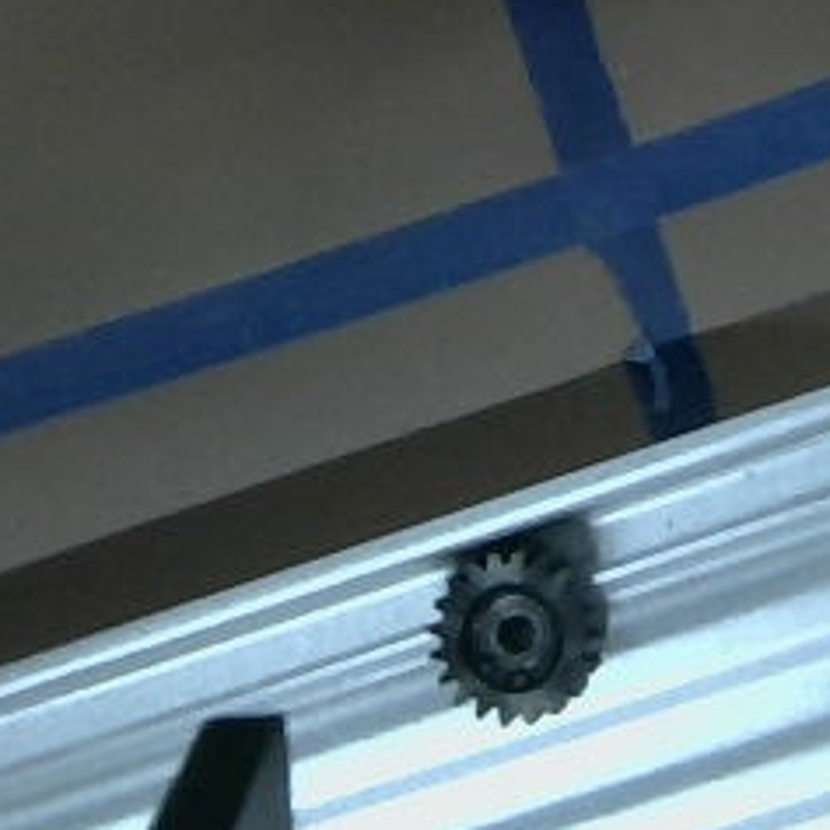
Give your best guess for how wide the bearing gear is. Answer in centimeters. 2.0 cm
